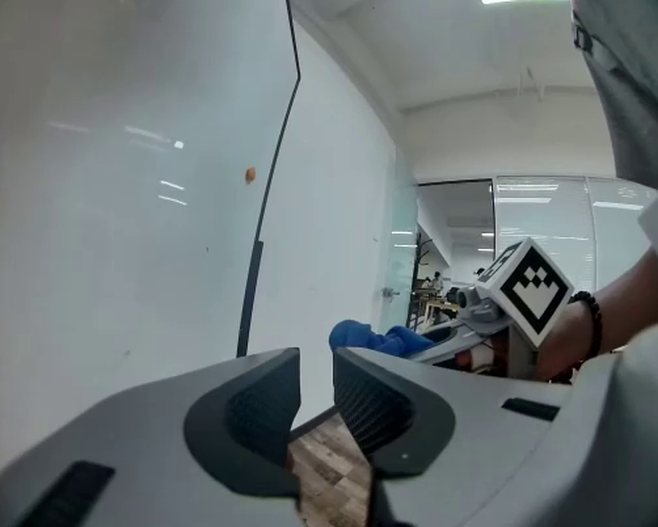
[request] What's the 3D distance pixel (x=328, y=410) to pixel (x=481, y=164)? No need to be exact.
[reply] 2.9 m
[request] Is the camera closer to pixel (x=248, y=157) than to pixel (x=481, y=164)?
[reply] Yes
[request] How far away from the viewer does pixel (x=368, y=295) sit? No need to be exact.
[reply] 1.6 m
